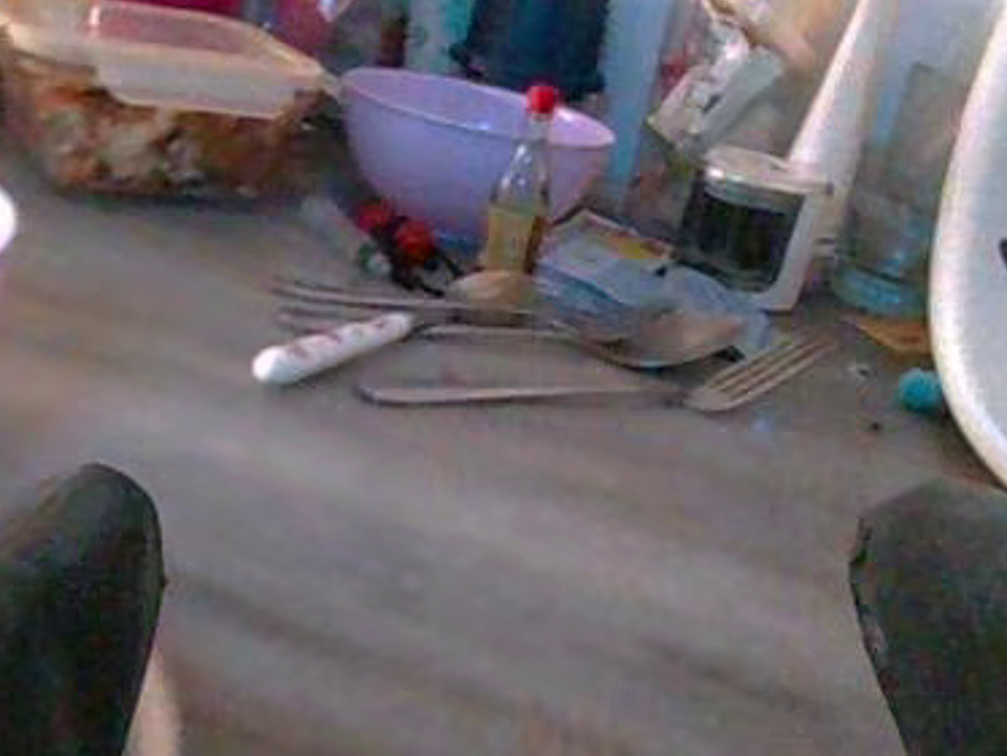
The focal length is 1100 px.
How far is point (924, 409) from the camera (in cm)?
44.6
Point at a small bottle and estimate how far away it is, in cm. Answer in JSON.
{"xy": [516, 220], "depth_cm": 46.2}
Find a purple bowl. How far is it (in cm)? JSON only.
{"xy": [433, 136], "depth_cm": 48.3}
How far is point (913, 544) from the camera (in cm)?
8.9
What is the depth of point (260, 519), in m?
0.276
